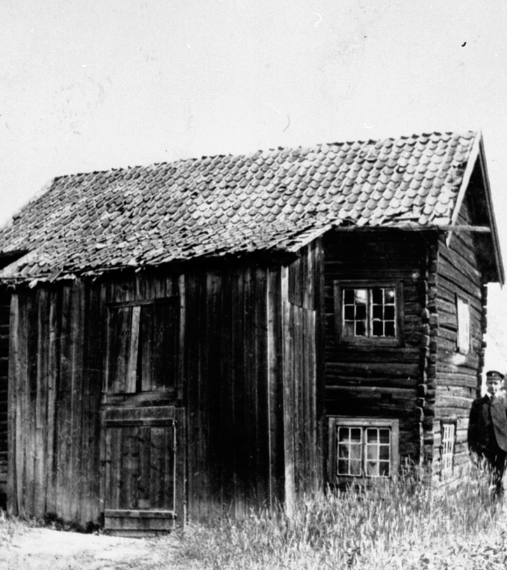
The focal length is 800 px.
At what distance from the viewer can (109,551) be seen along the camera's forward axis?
34.3ft

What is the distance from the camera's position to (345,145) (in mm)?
15729

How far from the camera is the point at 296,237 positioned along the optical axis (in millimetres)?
11445

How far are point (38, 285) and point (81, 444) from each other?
2.65 metres

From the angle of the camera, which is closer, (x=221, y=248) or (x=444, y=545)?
(x=444, y=545)

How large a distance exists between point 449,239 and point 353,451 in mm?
4385

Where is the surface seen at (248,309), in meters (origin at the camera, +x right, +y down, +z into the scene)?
(-0.08, 0.35, 11.32)

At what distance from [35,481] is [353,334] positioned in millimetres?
5782

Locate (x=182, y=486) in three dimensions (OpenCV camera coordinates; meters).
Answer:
(-1.02, 2.88, 11.41)

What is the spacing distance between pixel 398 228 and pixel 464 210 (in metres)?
3.28

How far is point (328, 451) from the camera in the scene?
42.9 ft

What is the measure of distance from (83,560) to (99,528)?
2272 millimetres

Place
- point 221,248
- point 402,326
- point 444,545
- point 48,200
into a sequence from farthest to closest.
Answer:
point 48,200 > point 402,326 > point 221,248 > point 444,545

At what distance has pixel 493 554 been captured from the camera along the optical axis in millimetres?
6214

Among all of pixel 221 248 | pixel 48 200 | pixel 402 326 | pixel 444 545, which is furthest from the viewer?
pixel 48 200

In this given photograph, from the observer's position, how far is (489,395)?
42.2 ft

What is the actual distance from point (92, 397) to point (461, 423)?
745 centimetres

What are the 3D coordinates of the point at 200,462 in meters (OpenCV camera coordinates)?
(-0.75, 2.52, 11.34)

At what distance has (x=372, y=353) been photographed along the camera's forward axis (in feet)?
44.9

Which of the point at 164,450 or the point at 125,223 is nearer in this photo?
the point at 164,450

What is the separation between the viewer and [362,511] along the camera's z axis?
9662 mm

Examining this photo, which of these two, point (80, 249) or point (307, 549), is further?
point (80, 249)

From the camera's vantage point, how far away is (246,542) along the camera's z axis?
9072mm
